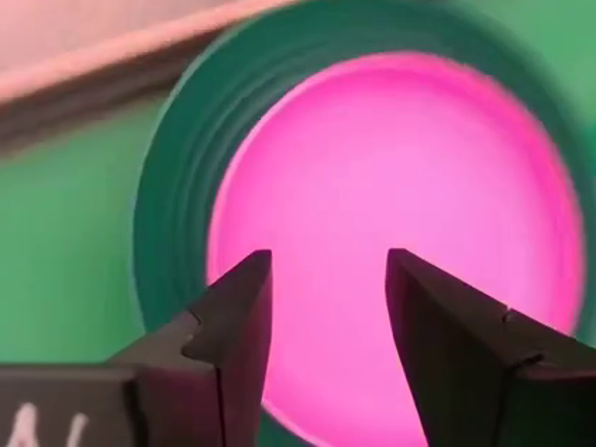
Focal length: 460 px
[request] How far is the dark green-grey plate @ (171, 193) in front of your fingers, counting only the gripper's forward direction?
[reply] Roughly 89 mm ahead of the tips.
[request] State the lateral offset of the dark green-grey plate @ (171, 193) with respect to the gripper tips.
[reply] Something like 61 mm to the left.
